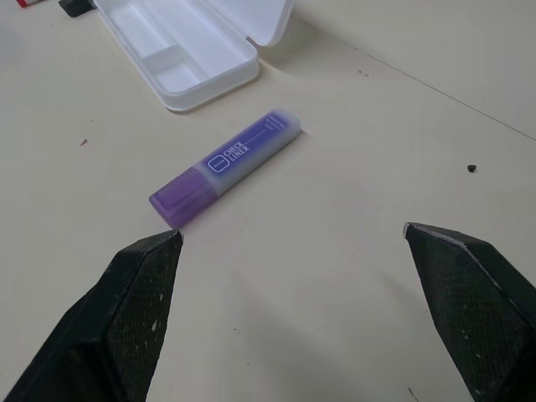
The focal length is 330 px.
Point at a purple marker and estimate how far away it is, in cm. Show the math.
Position in the image: (185, 197)
Edge pixels: (216, 150), (239, 180)
Apparent span = sqrt((239 - 216)**2 + (180 - 150)**2) = 38 px
Real span ~ 2.5 cm
Distance = focal length * real span / apparent span = 330 * 2.5 / 38 = 21.7 cm
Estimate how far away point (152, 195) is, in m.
0.202
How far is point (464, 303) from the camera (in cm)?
7.3
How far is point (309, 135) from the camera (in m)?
0.241
